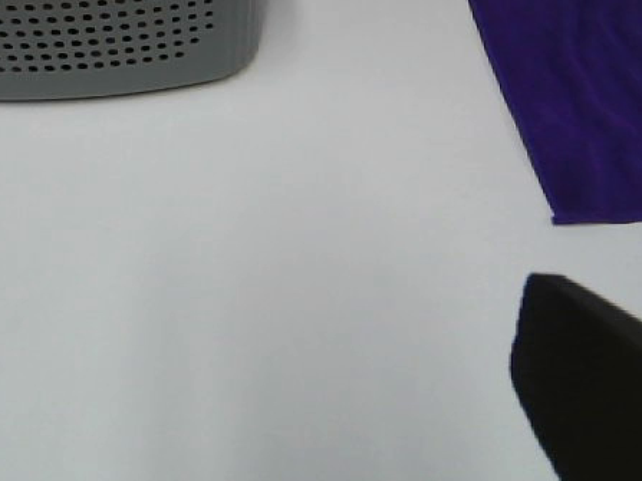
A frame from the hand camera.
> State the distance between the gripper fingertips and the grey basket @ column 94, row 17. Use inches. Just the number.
12.7
